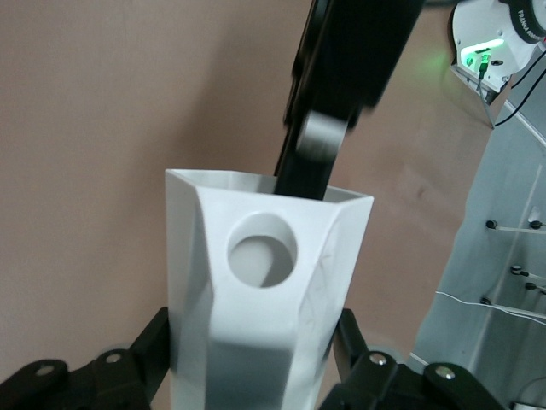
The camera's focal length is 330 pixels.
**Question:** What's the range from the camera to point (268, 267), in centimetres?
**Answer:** 11.5

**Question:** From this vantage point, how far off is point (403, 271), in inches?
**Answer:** 27.7

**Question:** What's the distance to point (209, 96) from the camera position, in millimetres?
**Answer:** 489

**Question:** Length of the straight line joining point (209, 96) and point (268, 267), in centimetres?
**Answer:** 42.9

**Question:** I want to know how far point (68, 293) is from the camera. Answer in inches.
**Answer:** 17.1

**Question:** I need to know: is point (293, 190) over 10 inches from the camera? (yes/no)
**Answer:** No

